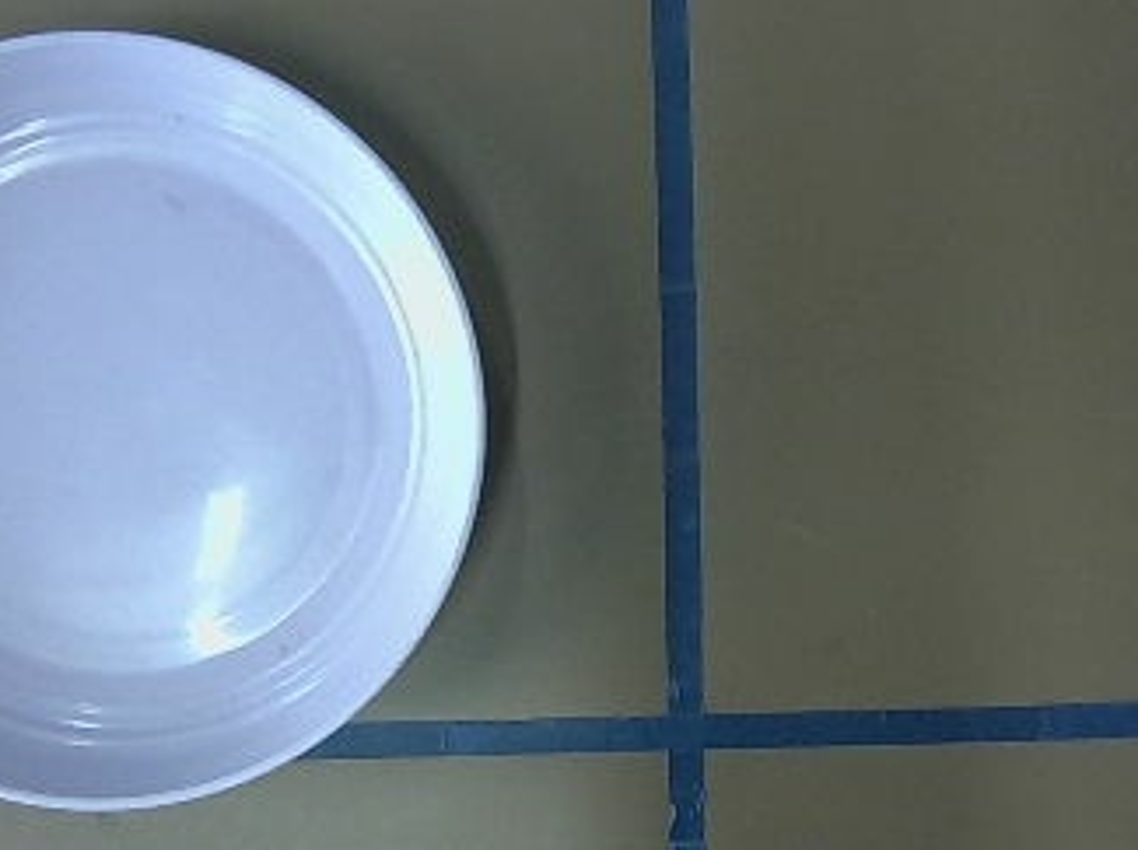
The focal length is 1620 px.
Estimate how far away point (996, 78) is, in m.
0.44
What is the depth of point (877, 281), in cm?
44.0
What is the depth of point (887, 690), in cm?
44.5
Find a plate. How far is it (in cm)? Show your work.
Pixel: (96, 369)
Edge pixels: (92, 33), (92, 806)
Apparent span = 806 − 33 = 773 px
True span ≈ 19.8 cm
Depth = focal length × true span / apparent span = 1620 × 19.8 / 773 = 41.5 cm
